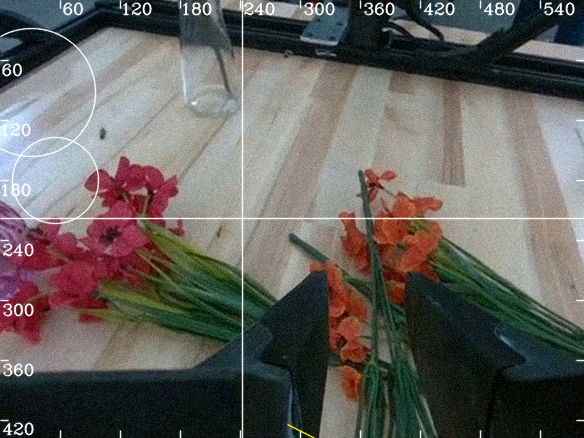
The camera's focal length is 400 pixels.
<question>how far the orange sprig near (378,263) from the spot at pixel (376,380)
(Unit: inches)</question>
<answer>approximately 3.2 inches</answer>
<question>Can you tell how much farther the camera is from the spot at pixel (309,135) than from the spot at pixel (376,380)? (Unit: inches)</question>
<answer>approximately 7.8 inches</answer>
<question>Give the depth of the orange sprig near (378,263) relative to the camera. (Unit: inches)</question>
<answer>approximately 10.3 inches</answer>
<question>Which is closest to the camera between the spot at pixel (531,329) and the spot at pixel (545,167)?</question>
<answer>the spot at pixel (531,329)</answer>
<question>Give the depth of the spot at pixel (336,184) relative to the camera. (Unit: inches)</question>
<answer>approximately 13.7 inches</answer>
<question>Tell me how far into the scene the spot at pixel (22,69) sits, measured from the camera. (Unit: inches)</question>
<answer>approximately 18.8 inches</answer>
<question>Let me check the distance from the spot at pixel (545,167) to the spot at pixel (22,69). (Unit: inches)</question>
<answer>approximately 22.8 inches</answer>
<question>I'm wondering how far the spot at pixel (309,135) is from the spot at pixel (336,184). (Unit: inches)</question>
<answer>approximately 3.1 inches</answer>
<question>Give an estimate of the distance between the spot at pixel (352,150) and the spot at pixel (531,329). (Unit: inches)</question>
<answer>approximately 8.9 inches</answer>
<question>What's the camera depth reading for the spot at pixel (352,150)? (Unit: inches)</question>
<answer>approximately 15.2 inches</answer>
